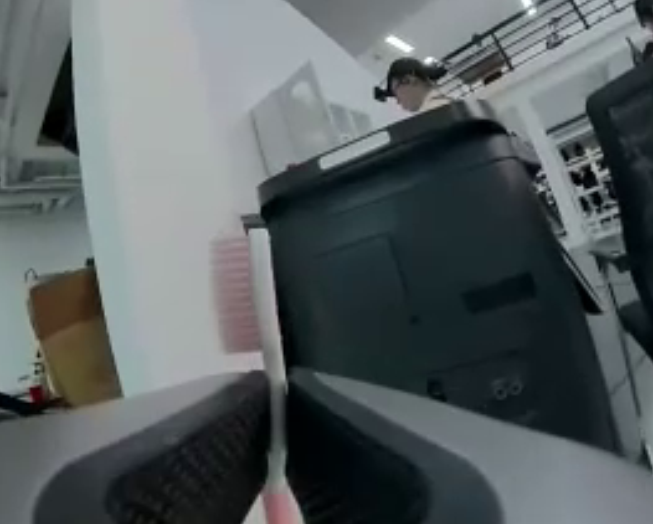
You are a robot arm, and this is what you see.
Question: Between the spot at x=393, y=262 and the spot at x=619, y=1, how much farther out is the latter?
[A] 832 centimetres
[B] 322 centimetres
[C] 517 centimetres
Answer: [B]

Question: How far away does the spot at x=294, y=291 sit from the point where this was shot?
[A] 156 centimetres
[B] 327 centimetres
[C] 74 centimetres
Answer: [C]

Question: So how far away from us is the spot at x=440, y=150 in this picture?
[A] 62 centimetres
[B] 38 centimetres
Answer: [A]

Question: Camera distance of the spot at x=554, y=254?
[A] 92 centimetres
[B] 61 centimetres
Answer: [B]

